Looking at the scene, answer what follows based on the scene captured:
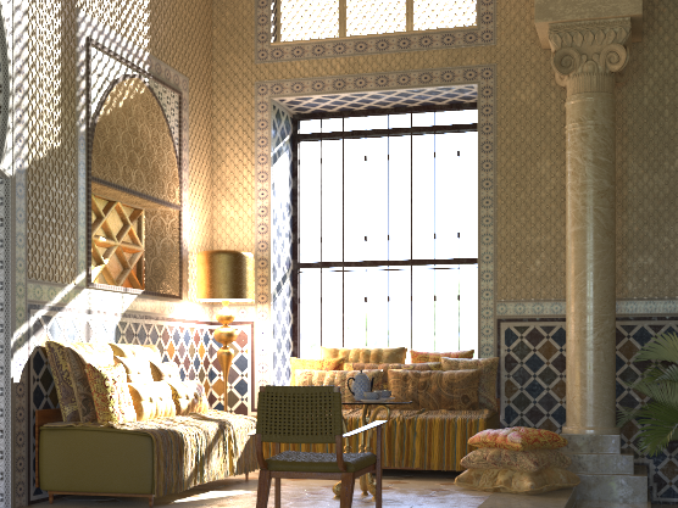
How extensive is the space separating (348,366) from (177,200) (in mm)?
3034

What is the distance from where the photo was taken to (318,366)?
13.9 m

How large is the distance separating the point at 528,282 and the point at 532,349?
33.6 inches

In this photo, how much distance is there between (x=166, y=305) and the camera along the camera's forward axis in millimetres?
13431

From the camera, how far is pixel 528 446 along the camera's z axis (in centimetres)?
1121

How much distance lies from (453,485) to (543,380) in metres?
2.40

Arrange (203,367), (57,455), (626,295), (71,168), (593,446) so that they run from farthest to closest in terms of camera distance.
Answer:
(203,367)
(626,295)
(593,446)
(71,168)
(57,455)

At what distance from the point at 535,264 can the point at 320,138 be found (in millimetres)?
3837

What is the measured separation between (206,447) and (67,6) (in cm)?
477

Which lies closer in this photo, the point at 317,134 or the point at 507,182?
the point at 507,182

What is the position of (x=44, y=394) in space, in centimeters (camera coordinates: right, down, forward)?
(-291, 138, 1058)

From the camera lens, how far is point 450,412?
12923mm

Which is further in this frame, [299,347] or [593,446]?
[299,347]

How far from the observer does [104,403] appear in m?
10.3

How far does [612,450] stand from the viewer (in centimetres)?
1234

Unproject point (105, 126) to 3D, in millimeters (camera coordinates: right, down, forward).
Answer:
(-2570, -1396, 12081)

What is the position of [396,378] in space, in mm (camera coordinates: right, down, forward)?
(721, 1548, 13352)

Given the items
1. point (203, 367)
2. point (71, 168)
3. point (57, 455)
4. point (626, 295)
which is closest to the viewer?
point (57, 455)

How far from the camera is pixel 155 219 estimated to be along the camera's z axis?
13.7 m

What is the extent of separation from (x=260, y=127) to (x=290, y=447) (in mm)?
4541

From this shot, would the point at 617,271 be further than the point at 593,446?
Yes

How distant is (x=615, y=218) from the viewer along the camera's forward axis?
42.3 ft

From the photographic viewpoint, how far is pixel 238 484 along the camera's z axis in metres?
12.0
